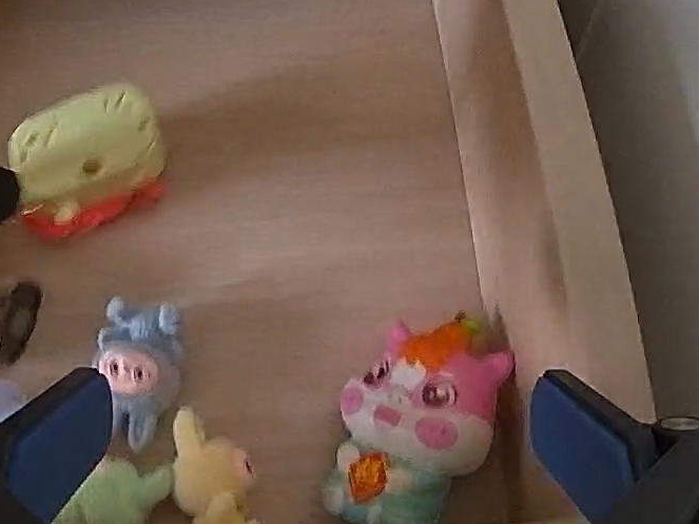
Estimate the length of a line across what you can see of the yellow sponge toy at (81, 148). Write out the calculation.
Real size ≈ 4.9 cm
Opposite edges: (67, 99), (105, 225)
Size in the image = √((105 − 67)² + (225 − 99)²) = 132 px
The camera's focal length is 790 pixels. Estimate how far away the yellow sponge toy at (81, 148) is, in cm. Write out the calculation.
Distance from the camera = focal length × real size ÷ size in the image = 790 × 4.9 ÷ 132 = 29.3 cm
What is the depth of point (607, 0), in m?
0.283
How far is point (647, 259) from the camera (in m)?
0.271
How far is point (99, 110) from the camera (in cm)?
27.7
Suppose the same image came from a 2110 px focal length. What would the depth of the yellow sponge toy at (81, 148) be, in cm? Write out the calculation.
Distance from the camera = focal length × real size ÷ size in the image = 2110 × 4.9 ÷ 132 = 78.3 cm
